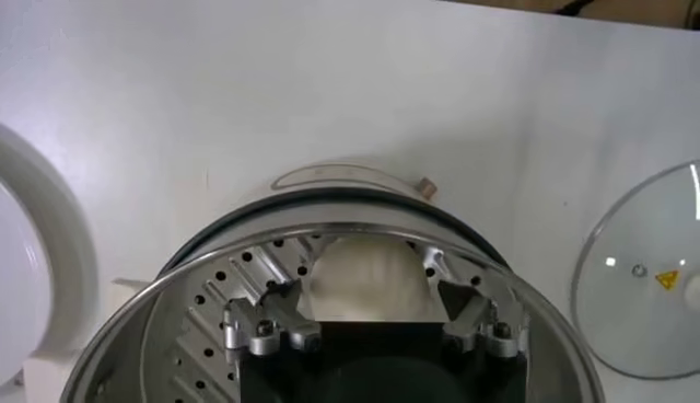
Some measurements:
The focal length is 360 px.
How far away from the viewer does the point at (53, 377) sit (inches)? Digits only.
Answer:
7.7
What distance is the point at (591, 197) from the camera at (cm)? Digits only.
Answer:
40.4
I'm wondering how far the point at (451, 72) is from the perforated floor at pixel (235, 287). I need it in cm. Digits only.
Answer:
28.3
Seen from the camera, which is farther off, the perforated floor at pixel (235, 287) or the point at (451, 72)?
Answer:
point at (451, 72)
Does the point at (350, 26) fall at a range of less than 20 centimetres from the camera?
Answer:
no
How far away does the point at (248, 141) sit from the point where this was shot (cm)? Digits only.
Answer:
35.7
